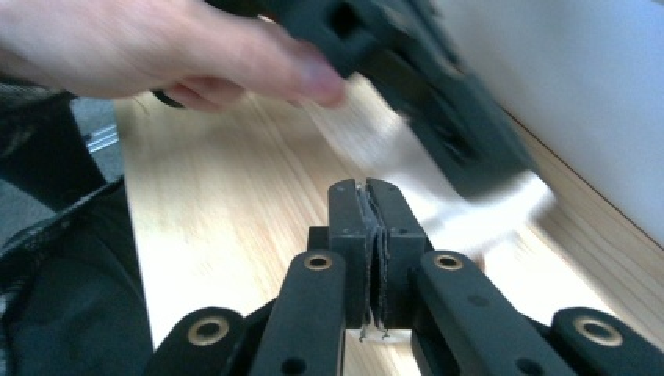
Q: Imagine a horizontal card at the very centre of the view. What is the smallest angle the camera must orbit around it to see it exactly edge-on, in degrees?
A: 56°.
